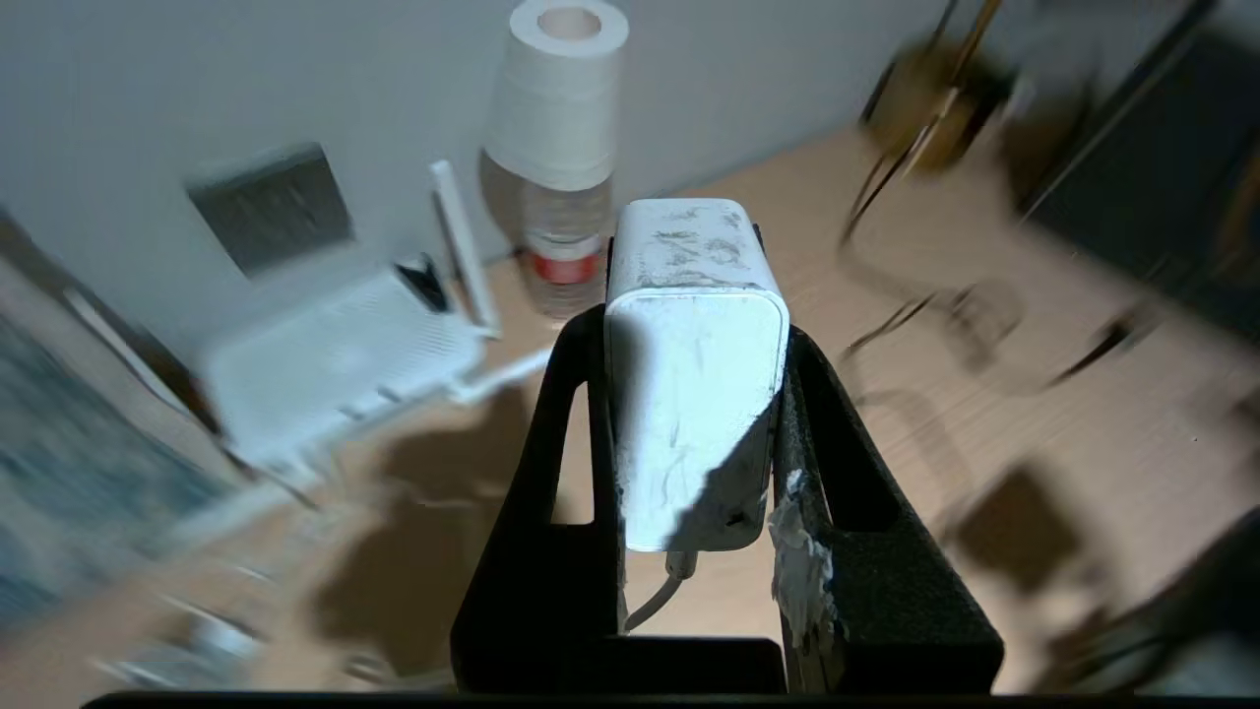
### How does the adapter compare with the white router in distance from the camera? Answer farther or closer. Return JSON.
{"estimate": "closer"}

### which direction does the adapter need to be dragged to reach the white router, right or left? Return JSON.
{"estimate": "left"}

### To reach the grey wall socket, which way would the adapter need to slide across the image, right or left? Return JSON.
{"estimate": "left"}

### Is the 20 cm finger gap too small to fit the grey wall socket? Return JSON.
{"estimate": false}

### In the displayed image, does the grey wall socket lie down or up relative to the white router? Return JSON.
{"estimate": "up"}

